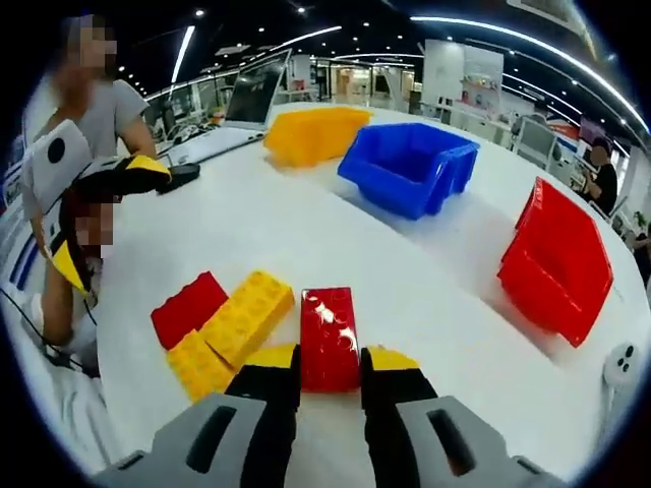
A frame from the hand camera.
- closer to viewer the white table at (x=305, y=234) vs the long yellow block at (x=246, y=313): the long yellow block
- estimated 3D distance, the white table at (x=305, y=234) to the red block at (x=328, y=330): 11.0 cm
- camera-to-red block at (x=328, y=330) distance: 11.1 cm
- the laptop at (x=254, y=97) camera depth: 47.4 cm
